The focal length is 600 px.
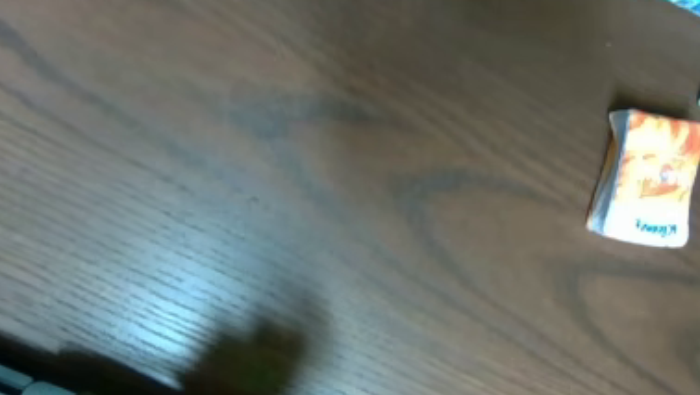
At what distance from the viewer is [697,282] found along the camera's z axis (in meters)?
0.366

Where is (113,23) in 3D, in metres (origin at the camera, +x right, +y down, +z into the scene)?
(-0.124, -0.091, 0.330)

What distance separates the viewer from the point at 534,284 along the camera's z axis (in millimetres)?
356

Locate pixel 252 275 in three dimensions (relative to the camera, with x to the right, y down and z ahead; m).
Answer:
(-0.054, 0.044, 0.341)

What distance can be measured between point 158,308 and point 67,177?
0.085 m

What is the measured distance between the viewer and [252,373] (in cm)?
34.3

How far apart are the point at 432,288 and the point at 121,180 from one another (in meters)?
0.183

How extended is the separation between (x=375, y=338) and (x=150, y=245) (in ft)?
0.444

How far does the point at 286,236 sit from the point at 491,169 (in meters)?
0.125

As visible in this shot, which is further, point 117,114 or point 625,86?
point 625,86

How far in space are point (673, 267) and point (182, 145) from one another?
0.305m

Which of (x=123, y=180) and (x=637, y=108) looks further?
(x=637, y=108)

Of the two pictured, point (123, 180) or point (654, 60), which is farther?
point (654, 60)

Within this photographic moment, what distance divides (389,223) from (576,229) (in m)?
0.116

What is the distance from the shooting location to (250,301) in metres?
0.341

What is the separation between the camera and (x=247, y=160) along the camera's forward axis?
0.338m

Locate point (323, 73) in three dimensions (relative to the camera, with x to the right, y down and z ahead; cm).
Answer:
(-1.4, -6.9, 34.0)

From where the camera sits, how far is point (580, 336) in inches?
14.18

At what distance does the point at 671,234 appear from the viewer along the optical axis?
12.94 inches

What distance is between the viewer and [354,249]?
346 mm

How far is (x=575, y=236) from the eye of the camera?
35.7cm
